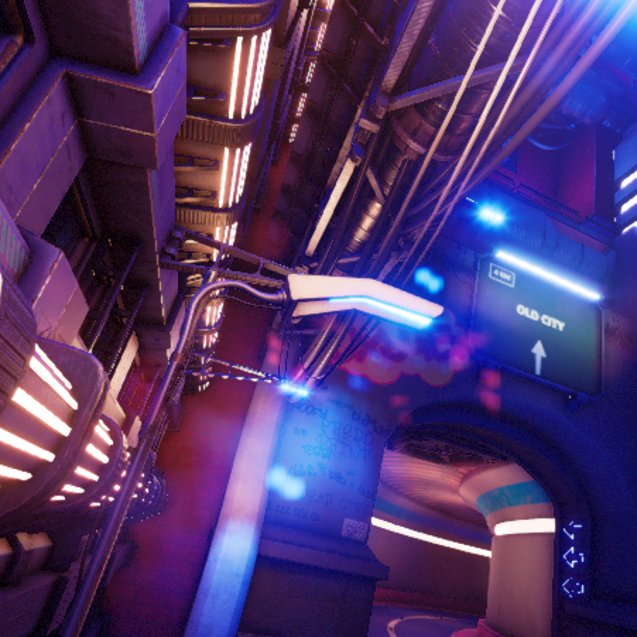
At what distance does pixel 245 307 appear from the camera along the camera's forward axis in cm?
2021

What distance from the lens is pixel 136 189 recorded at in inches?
198

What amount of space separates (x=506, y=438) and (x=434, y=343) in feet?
25.9

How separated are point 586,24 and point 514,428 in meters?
20.9

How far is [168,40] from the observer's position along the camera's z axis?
4070 millimetres

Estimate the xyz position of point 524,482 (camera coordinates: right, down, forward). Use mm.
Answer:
(12782, 10156, 25819)

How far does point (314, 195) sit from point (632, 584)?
2151 cm

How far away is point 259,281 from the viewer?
22.2ft

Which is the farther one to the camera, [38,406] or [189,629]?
[189,629]

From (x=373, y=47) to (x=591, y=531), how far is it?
76.6 ft

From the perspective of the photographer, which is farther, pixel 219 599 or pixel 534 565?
pixel 534 565

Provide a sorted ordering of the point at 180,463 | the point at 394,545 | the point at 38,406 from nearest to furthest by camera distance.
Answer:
the point at 38,406, the point at 180,463, the point at 394,545

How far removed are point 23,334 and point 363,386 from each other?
54.7 feet

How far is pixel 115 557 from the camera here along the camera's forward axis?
10796 millimetres

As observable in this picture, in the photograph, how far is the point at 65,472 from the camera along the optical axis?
116 inches

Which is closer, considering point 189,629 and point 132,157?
point 132,157

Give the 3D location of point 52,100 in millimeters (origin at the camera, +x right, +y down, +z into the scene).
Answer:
(-1858, -1515, 3645)

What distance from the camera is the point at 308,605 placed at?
13871mm

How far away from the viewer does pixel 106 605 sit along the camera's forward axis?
48.3 feet

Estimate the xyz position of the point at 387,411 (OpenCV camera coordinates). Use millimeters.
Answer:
(2840, 3813, 17747)

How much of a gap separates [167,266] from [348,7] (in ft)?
25.3

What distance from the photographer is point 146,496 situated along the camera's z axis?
866 centimetres

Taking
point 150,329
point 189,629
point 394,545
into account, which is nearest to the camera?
point 150,329
